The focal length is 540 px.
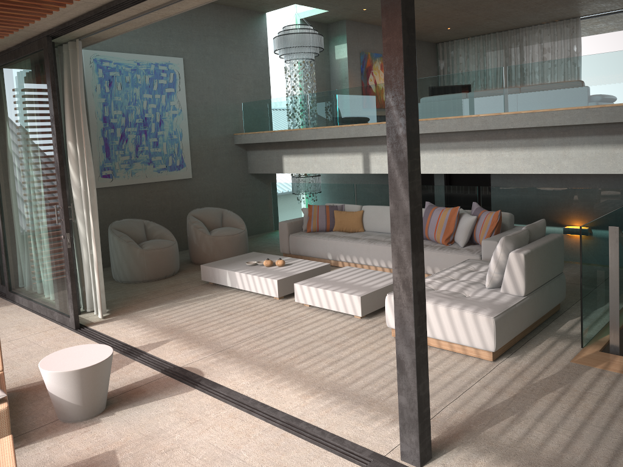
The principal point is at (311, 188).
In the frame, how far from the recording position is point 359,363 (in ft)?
13.9

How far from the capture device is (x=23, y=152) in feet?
19.4

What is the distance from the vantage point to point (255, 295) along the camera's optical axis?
6265mm

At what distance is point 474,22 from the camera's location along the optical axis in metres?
12.7

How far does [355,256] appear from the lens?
7118 mm

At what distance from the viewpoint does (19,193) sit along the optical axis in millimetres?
6139

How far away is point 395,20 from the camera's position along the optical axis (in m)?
2.67

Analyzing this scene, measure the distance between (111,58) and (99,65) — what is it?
24 cm

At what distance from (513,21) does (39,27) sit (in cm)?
1098

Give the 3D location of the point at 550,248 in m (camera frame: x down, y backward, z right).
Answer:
(0.54, -4.84, 2.15)

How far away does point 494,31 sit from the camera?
547 inches

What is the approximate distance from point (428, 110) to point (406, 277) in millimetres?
5012

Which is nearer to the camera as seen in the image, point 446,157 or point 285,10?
point 446,157

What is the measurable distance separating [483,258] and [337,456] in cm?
342

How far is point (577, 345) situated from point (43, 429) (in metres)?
4.00

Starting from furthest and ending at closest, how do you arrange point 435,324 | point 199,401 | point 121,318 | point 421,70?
point 421,70
point 121,318
point 435,324
point 199,401

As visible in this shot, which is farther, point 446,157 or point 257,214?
point 257,214

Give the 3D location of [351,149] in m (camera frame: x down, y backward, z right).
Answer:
(-0.62, -8.52, 0.64)

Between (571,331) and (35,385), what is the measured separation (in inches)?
175

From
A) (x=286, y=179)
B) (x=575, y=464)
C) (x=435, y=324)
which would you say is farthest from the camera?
(x=286, y=179)

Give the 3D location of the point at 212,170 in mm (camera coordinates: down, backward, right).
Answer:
(-321, -9677, -1779)

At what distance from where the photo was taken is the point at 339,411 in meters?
3.50

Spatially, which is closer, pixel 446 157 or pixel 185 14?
pixel 446 157
